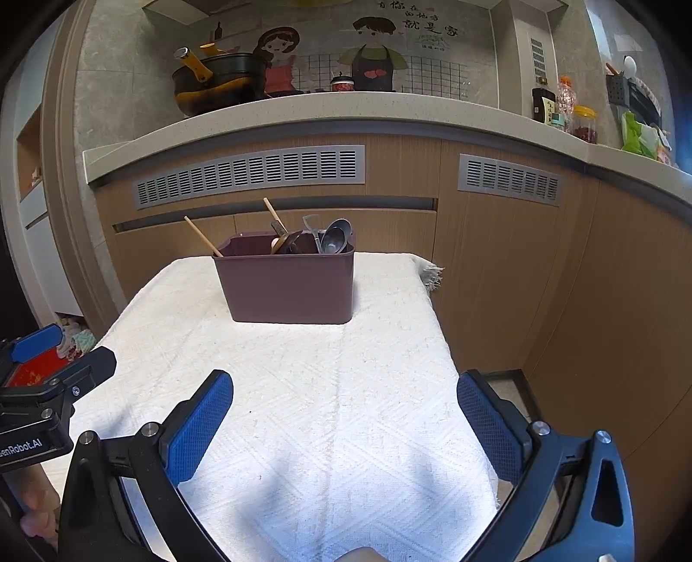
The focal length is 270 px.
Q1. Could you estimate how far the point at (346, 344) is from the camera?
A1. Its depth is about 0.330 metres.

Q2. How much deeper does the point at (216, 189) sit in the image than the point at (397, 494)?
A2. Approximately 0.342 metres.

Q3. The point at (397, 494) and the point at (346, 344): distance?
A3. Roughly 0.194 metres in a straight line.

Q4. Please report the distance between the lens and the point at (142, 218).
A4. Looks like 0.552 metres.

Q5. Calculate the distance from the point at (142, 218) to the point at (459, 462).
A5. About 0.829 metres apart.

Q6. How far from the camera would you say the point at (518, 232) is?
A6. It's about 0.523 metres away.

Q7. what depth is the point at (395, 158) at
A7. The depth is 0.468 metres.

